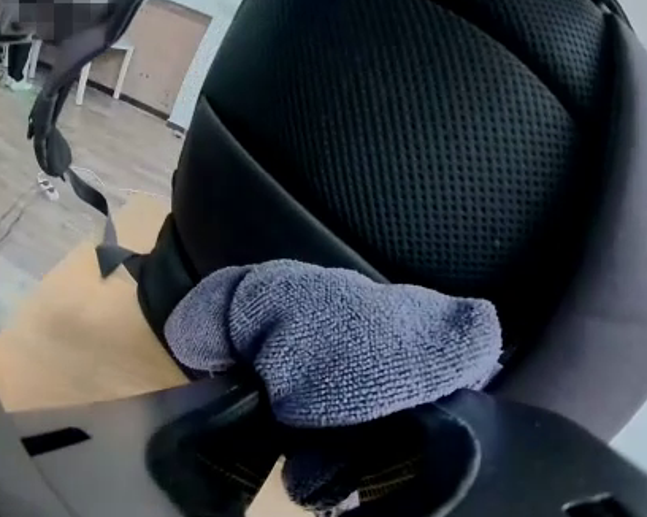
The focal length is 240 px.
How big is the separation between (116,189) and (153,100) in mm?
1998

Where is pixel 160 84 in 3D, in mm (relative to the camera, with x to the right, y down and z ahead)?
(-2032, -2157, 2210)

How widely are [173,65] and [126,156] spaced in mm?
1562

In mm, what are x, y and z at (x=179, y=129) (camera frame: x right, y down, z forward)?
(-1787, -1598, 2471)

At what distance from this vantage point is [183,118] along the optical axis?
7.887ft

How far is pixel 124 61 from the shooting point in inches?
73.90

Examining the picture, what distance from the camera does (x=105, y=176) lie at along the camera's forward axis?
129.0cm

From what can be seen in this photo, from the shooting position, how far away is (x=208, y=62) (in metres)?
2.07

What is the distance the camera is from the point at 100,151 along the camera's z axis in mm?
1408

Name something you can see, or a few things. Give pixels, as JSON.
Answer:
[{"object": "bunched grey-blue cloth", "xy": [330, 335]}]

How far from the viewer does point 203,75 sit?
2145 mm

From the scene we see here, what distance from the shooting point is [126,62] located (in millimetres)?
1900

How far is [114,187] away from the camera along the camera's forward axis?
4.231 feet
